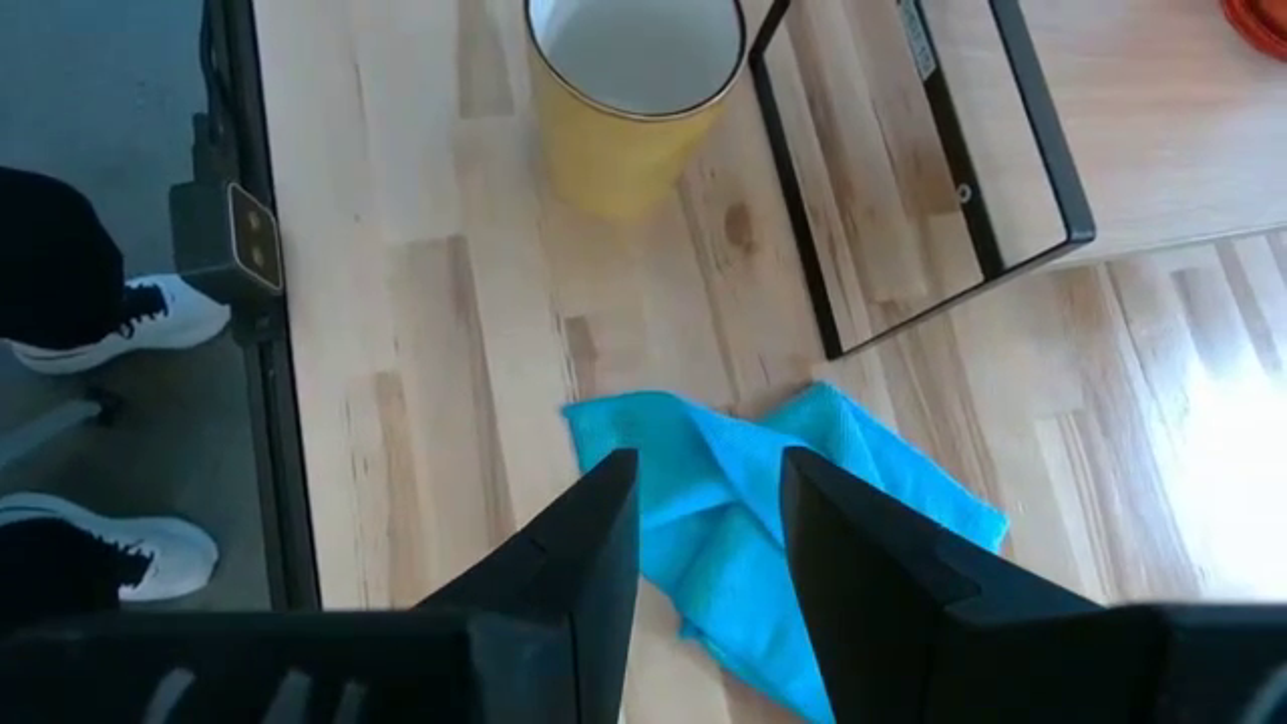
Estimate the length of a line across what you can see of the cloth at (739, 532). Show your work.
Real size ≈ 14.3 cm
Edges: (679, 611), (844, 396)
Apparent size = √((844 - 679)² + (611 - 396)²) = 271 px
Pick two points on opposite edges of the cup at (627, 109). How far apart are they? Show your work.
Real size ≈ 8.2 cm
Edges: (537, 109), (720, 109)
Apparent size = 720 - 537 = 183 px
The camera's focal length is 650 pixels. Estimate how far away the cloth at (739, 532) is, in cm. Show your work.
Depth = focal length × real size / apparent size = 650 × 14.3 / 271 = 34.3 cm
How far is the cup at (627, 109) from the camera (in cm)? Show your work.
Depth = focal length × real size / apparent size = 650 × 8.2 / 183 = 29.1 cm
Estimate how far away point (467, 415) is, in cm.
34.3
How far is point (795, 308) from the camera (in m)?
0.386
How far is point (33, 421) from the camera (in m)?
1.019
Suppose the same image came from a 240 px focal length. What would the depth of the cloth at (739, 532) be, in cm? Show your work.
Depth = focal length × real size / apparent size = 240 × 14.3 / 271 = 12.7 cm
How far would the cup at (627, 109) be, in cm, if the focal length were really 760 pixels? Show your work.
Depth = focal length × real size / apparent size = 760 × 8.2 / 183 = 34.1 cm
